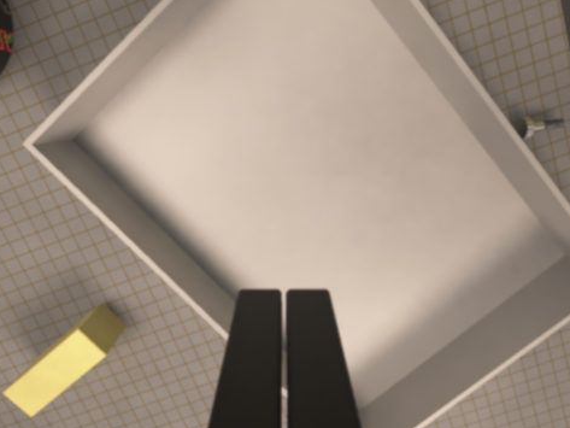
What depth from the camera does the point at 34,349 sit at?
250 mm

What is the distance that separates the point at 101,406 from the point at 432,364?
0.215 m

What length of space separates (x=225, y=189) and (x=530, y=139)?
0.177 meters

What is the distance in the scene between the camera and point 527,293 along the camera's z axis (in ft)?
0.789

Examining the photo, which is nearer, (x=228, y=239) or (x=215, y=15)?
(x=215, y=15)

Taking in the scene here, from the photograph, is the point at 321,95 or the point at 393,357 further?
the point at 393,357

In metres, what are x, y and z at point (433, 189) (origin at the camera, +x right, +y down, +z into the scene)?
(0.086, -0.014, 0.230)

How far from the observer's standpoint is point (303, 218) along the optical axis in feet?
0.762

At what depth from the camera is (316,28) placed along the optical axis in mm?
208

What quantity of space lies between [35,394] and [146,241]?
0.364 ft

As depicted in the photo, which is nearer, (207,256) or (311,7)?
(311,7)

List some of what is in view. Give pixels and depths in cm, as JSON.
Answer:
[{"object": "bolt", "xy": [528, 127], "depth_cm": 21.5}, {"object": "tray", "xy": [328, 181], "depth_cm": 22.7}, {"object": "block", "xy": [66, 359], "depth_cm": 21.7}]

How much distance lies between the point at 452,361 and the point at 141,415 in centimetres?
20.2

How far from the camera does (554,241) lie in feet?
0.788

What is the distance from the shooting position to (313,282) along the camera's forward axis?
242 mm

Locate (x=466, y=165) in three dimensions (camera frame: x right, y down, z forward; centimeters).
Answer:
(10.4, -2.8, 22.8)

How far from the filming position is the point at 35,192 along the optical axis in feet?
0.745

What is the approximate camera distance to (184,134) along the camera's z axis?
0.219 metres
